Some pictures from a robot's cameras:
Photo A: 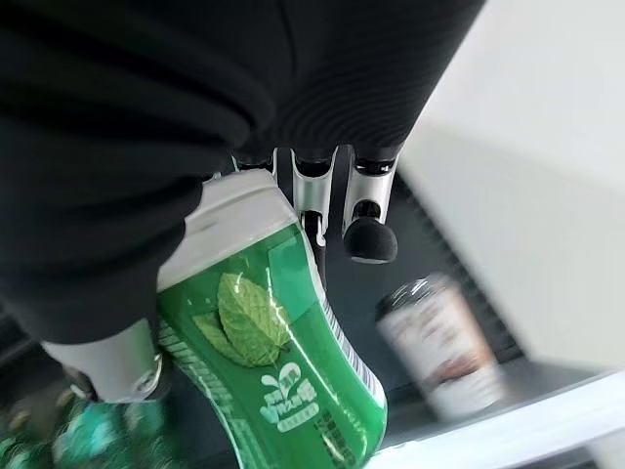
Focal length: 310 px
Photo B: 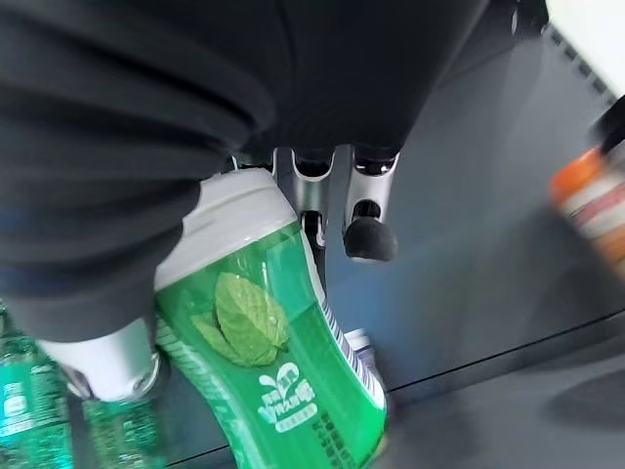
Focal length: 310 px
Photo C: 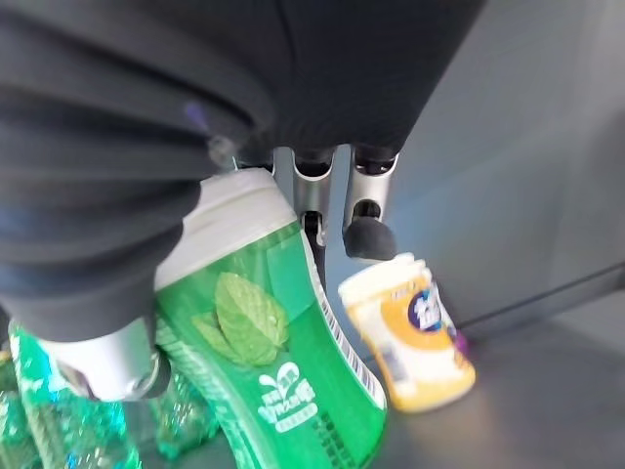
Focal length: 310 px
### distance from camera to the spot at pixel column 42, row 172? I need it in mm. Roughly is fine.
Roughly 50 millimetres from the viewpoint.

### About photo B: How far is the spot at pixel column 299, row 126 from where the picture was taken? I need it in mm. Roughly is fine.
That's 71 millimetres.

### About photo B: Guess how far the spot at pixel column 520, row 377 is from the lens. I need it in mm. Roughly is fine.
It's 270 millimetres away.

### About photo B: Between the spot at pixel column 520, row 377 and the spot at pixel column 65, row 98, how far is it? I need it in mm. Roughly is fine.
roughly 347 millimetres

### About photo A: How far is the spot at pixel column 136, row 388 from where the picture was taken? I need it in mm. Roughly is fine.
The depth is 77 millimetres.

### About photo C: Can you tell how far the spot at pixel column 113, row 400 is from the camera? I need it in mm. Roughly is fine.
The depth is 83 millimetres.

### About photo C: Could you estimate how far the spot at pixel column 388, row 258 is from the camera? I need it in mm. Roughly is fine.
Roughly 133 millimetres.

